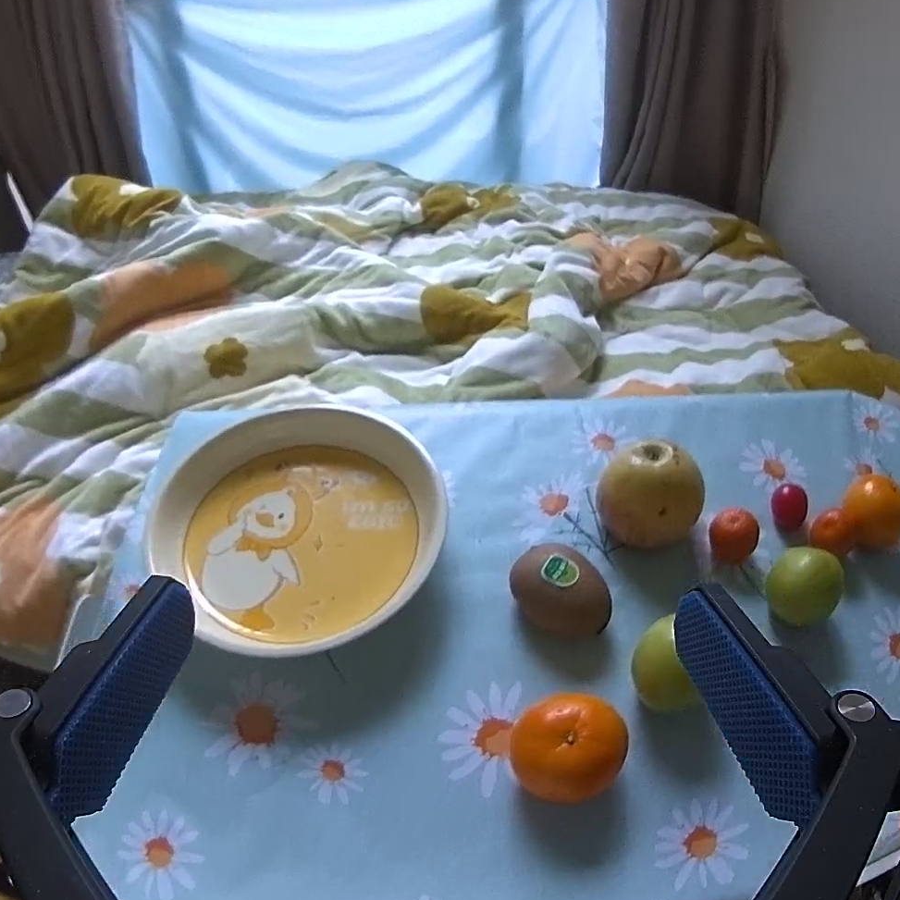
Input: camera frame: the location of the green apple near (664, 686) relative to the large orange near (567, 745), as left/right, up/down, forward/back distances? No need to be exact.
Output: 55 mm right, 14 mm up and 23 mm forward
Input: Which is it for the green apple near (664, 686) to reach the cream oval dish near (300, 527): farther from the camera, or closer to it?
Output: farther
Input: Toward the cream oval dish near (300, 527): must the large orange near (567, 745) shift left or right in the frame?
Output: left
Input: To get to the kiwi near (557, 586), does the large orange near (567, 745) need to travel up or down in the frame?
Output: up
